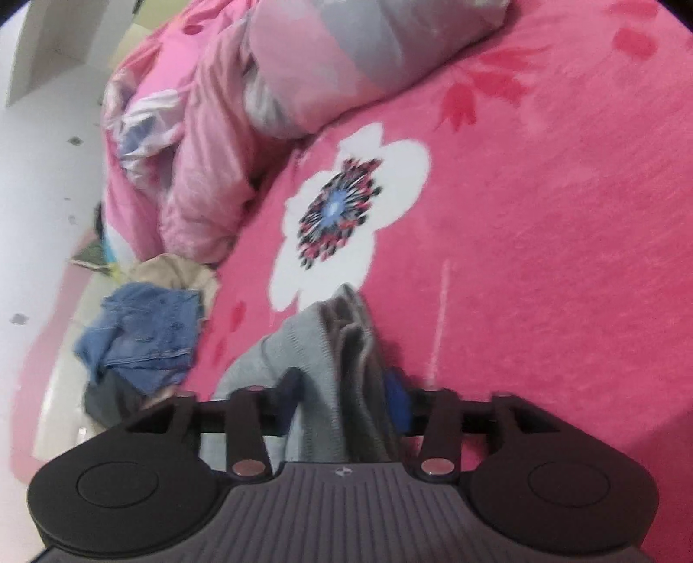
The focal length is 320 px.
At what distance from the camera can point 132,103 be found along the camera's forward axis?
0.543m

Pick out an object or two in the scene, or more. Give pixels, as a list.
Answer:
- grey garment [329, 368]

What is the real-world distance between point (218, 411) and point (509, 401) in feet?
0.271

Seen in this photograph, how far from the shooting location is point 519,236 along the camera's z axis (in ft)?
0.466

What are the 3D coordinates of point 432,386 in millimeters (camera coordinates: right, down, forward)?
(42, 43, 148)

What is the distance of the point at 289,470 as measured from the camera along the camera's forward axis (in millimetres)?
55

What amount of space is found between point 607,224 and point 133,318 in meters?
0.750

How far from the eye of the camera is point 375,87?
31.2 cm

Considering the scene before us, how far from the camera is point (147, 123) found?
1.794 feet

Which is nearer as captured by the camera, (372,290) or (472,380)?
(472,380)

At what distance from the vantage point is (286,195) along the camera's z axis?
45.6cm

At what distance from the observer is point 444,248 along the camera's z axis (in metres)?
0.181

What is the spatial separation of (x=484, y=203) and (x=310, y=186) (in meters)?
0.272

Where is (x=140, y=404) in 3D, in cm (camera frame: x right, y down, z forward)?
(-40.0, 20.8, 51.6)

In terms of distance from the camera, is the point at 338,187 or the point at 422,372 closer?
the point at 422,372

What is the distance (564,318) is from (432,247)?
0.096 meters

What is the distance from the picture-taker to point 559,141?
137mm

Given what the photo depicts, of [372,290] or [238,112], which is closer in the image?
[372,290]
